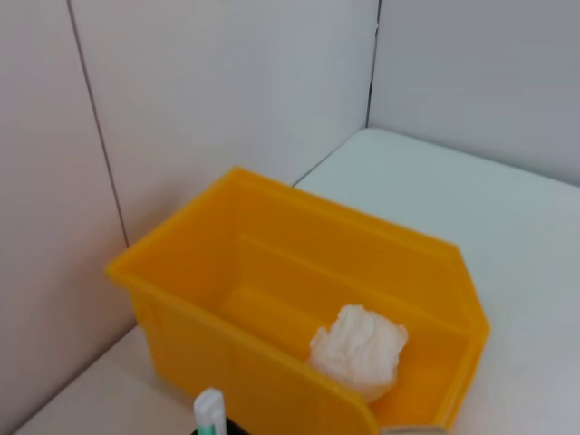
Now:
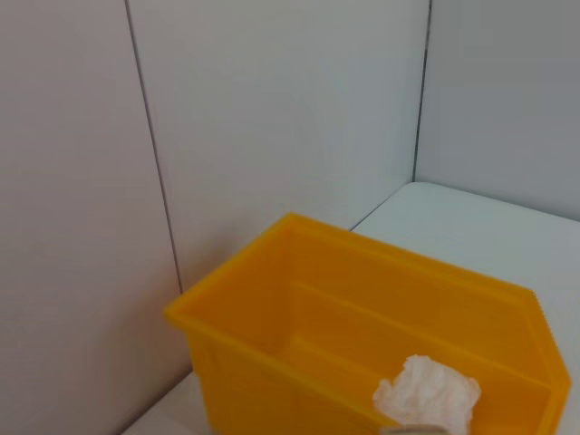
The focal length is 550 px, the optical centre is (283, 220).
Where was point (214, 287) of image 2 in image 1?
[156, 244]
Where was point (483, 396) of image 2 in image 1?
[410, 342]
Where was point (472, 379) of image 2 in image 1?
[401, 325]
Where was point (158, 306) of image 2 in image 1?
[103, 260]
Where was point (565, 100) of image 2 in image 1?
[512, 50]
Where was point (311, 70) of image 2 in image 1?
[256, 19]
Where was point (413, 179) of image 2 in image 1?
[366, 125]
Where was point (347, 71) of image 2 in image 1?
[296, 18]
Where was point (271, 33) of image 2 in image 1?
out of view
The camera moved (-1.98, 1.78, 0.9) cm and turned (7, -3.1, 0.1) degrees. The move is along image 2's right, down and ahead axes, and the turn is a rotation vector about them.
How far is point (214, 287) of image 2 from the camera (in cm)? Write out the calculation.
In image 1: (156, 244)
Lens distortion: small
With the camera's turn undone = (156, 244) rotated by (-7, 3.1, -0.1) degrees = (186, 312)
Shift in x = 186 - 214 = -28 px
Pixels from centre = 186 - 283 = -97 px
Depth = (focal length * move right - pixels from centre * move ahead) / shift = (550 * (-1.98) - (-97) * 0.9) / (-28) = (-1089 - (-87.3)) / (-28) = -1001.7 / (-28) = 35.8 cm
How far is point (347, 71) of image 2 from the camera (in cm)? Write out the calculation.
In image 1: (296, 18)
Lens distortion: small
With the camera's turn undone = (296, 18) rotated by (-7, 3.1, -0.1) degrees = (325, 91)
Shift in x = 325 - 347 = -22 px
Pixels from centre = 325 - 283 = 42 px
Depth = (focal length * move right - pixels from centre * move ahead) / shift = (550 * (-1.98) - 42 * 0.9) / (-22) = (-1089 - 37.8) / (-22) = -1126.8 / (-22) = 51.2 cm
